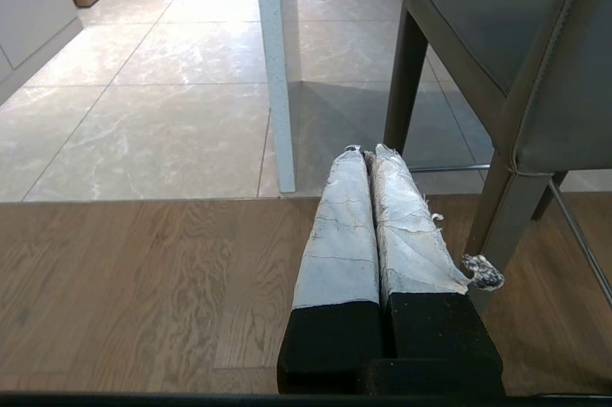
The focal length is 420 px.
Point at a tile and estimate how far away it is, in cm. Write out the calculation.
Pixel: (166, 142)
Endpoints: (66, 143), (263, 141)
Apparent size = sqrt((263 - 66)**2 + (143 - 141)**2) = 197 px
Actual size ~ 57.5 cm
Distance from the camera = focal length * actual size / apparent size = 420 * 57.5 / 197 = 122.6 cm
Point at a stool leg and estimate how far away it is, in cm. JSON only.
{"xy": [411, 42], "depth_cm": 67.2}
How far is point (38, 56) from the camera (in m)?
1.522
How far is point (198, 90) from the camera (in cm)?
144.0
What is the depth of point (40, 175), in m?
1.100
